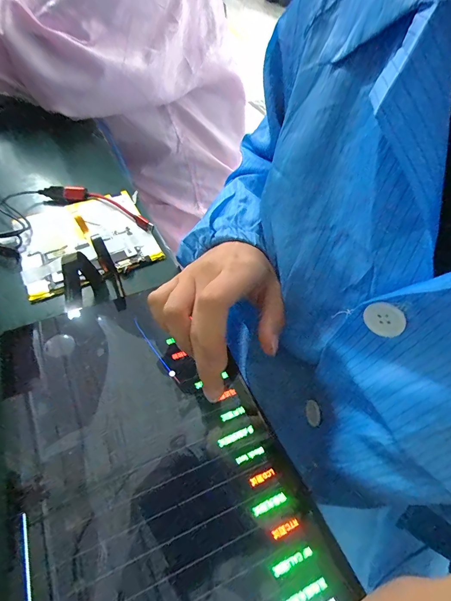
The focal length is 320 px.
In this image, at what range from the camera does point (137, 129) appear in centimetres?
60.6

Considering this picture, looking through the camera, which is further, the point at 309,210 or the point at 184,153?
the point at 184,153

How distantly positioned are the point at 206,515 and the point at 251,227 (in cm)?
19.6

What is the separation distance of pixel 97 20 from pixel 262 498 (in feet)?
2.030

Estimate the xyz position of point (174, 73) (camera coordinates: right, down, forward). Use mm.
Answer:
(-84, -371, 530)

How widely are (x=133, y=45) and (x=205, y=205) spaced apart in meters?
0.348

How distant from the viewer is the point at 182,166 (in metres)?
0.669

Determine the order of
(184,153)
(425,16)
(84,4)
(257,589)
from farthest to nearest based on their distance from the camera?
(184,153), (84,4), (257,589), (425,16)

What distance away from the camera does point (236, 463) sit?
0.196m

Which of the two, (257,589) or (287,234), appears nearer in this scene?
(257,589)

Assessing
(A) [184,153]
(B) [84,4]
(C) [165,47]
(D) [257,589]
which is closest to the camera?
(D) [257,589]

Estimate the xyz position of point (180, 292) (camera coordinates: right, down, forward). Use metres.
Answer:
(-0.028, -0.005, 0.205)

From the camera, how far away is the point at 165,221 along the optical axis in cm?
74.1

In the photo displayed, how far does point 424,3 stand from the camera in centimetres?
11.4

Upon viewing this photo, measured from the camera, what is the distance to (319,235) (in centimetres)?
19.3

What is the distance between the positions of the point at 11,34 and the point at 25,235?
307 mm

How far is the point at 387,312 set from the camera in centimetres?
16.0

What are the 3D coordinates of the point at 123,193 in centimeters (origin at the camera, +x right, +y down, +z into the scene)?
(-12.3, -12.9, 39.1)

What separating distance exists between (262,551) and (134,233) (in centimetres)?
29.7

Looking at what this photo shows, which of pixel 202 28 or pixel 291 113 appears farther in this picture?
pixel 202 28

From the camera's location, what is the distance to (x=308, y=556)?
0.170 m

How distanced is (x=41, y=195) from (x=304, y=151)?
330mm

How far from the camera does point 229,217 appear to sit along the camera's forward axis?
0.264 m
